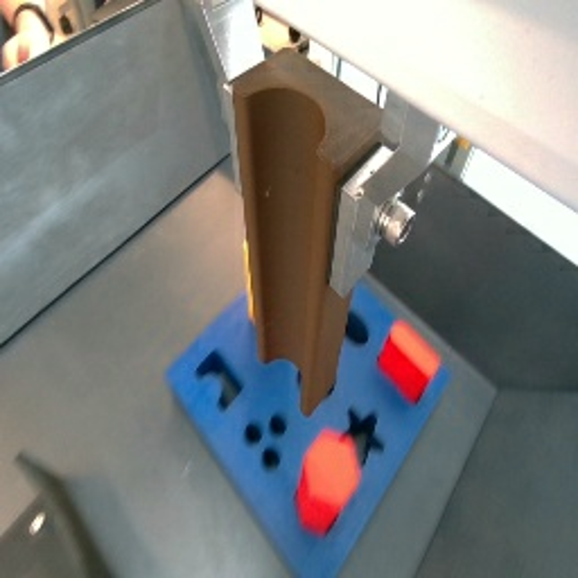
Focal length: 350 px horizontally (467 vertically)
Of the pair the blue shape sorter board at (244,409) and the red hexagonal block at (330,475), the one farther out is the blue shape sorter board.
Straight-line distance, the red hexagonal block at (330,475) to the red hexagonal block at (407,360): 143 millimetres.
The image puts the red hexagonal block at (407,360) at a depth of 352 millimetres.
